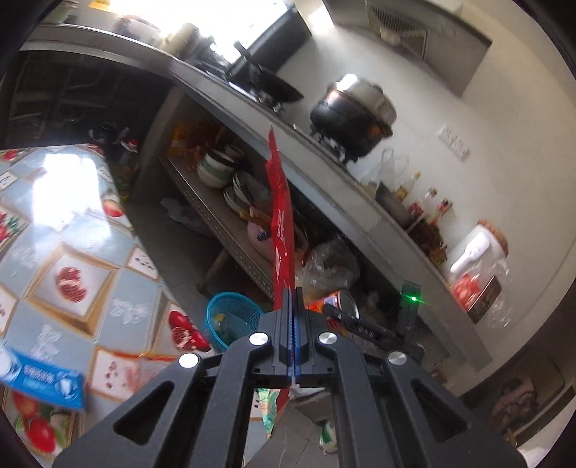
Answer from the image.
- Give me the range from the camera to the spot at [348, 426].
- The depth is 4.1 centimetres.
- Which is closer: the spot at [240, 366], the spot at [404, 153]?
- The spot at [240, 366], it seems.
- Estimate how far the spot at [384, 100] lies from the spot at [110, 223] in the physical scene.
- Just about 82.0 centimetres.
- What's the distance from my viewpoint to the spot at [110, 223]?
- Roughly 31.7 centimetres.
